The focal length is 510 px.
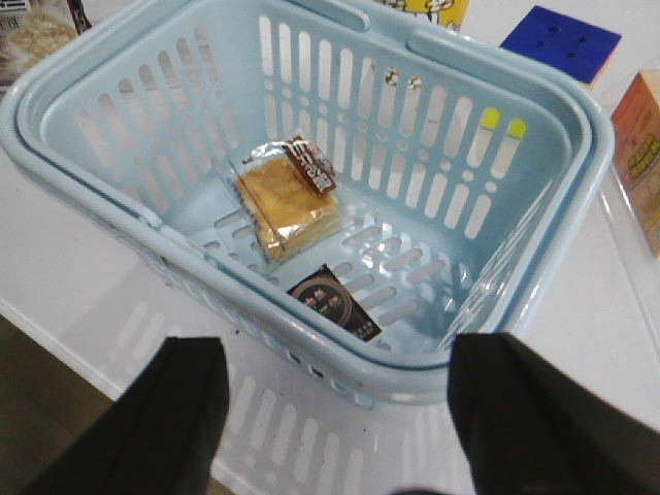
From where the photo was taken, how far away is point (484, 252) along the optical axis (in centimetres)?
41.6

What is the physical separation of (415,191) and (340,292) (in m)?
0.109

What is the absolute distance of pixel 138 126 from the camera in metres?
0.380

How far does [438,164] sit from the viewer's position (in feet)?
1.289

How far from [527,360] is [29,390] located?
1.373 metres

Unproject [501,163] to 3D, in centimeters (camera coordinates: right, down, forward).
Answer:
(12.4, -5.1, 36.3)

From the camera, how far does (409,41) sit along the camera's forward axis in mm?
339

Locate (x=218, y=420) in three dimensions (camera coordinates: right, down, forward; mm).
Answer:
(-22, 38, 105)

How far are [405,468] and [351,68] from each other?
11.53 inches

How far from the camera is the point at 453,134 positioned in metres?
0.365

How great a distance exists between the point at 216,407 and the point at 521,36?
0.479 meters

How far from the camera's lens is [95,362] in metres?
0.402

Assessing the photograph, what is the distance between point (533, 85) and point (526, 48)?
18.5cm

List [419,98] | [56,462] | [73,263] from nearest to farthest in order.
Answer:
[56,462], [419,98], [73,263]

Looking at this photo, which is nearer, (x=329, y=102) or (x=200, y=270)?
(x=200, y=270)

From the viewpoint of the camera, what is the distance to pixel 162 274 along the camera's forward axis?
428 mm

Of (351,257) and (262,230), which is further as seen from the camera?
(351,257)

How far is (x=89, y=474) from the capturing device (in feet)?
0.241

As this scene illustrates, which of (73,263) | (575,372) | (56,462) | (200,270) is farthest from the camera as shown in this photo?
(73,263)

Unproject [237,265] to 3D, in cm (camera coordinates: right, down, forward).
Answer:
(-4.1, 1.4, 23.6)

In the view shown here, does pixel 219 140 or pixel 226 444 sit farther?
pixel 219 140

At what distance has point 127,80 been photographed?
361 millimetres

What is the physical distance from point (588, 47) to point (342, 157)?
0.245 metres
